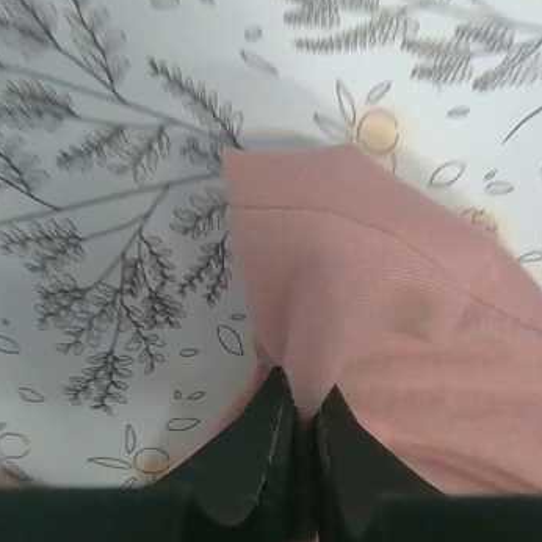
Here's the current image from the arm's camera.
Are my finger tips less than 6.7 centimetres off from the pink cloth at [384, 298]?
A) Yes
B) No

A) Yes

